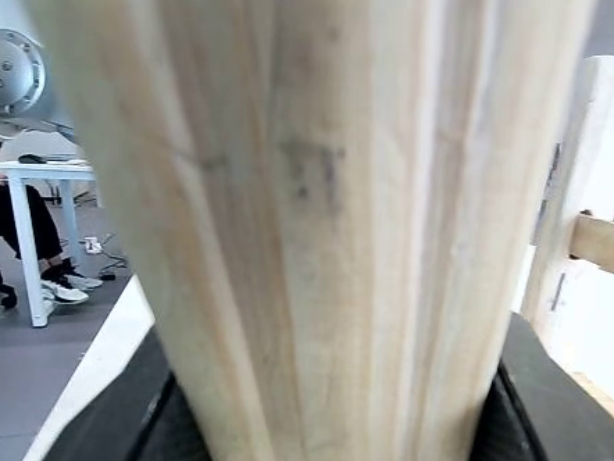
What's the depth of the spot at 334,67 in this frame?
It's about 1.6 inches away.
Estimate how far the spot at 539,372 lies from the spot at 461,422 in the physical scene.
Estimated: 0.5 inches.
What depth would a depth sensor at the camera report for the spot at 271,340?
It's about 2.0 inches away.
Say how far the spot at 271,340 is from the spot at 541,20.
About 1.7 inches apart.
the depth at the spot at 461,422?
About 2.3 inches.
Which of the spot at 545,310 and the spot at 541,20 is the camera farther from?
Probably the spot at 545,310.
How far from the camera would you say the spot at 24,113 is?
Close to 13.6 inches.
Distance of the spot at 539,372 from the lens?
It's 2.2 inches away.
